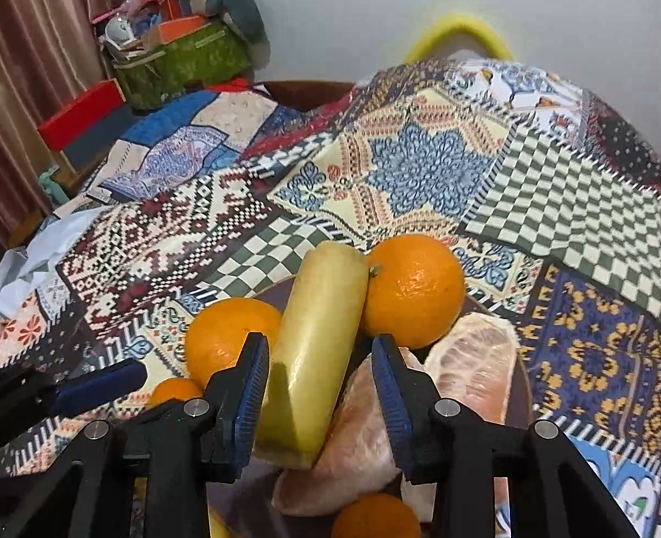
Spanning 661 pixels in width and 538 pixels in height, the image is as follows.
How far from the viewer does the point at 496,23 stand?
0.836 metres

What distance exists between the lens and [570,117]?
0.316m

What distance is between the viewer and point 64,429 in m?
0.165

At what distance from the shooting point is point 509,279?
8.50 inches

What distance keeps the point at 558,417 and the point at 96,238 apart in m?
0.419

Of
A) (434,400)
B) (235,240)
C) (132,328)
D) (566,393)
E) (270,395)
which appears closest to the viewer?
(434,400)

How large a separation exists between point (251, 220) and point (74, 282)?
20.4cm

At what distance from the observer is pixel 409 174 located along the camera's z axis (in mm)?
316

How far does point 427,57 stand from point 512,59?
1.074ft

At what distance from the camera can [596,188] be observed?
0.268m

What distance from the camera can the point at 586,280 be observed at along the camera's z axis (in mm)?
200

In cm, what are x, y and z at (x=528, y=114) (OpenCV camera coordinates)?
(24.0, -18.3, 32.6)

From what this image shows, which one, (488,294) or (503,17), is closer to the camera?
(488,294)

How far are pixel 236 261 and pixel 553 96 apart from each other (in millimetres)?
436

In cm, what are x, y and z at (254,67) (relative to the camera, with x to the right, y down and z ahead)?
(-36.7, -99.2, 143.4)

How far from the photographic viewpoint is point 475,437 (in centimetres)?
6.6

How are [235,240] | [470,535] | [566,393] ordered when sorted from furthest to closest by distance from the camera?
[235,240] → [566,393] → [470,535]

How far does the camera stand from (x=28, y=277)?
51.9 cm

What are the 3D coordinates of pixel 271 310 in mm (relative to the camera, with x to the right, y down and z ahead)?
(-32, 22, 180)

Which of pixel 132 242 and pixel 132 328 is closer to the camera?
pixel 132 328

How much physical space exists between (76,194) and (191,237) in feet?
2.536

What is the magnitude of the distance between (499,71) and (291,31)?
1214mm

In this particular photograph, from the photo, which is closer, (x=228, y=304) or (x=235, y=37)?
(x=228, y=304)
